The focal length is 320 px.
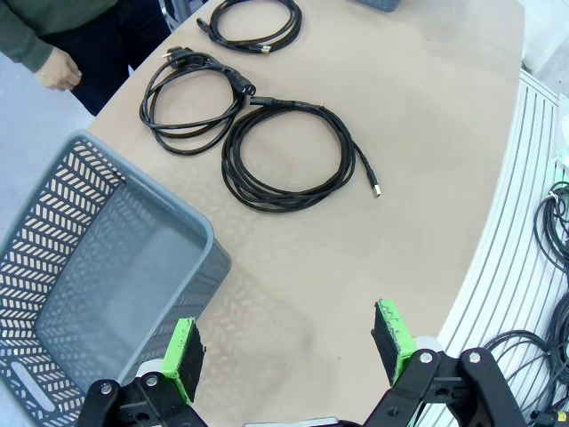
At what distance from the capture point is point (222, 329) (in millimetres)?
358

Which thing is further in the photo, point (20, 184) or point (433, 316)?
point (20, 184)

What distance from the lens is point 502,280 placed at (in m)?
0.491

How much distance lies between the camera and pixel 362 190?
397mm

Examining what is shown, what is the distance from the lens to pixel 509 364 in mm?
445

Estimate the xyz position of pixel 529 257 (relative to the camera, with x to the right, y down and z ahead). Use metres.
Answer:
(0.480, 0.078, 0.497)

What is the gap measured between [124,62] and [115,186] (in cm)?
53.6

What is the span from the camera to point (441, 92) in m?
0.435

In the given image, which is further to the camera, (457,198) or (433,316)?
(457,198)

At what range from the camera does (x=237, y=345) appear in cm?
35.2

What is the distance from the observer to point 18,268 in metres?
0.299

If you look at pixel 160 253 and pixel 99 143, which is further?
pixel 160 253

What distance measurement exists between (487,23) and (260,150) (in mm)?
557

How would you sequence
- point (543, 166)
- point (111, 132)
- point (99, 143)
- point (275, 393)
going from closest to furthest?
point (99, 143)
point (275, 393)
point (111, 132)
point (543, 166)

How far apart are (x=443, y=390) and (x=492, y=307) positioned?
1.714ft

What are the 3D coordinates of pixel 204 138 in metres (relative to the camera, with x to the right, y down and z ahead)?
(-0.110, -0.110, 0.429)

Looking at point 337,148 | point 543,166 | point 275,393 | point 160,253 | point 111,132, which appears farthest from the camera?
point 543,166

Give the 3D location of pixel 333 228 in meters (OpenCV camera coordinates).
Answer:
(0.060, 0.012, 0.385)

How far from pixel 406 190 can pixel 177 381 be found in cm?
36.8

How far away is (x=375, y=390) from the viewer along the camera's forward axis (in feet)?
1.084

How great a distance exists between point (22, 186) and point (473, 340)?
1.964 m

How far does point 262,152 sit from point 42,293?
1.229ft

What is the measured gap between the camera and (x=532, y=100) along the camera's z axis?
58.7 cm
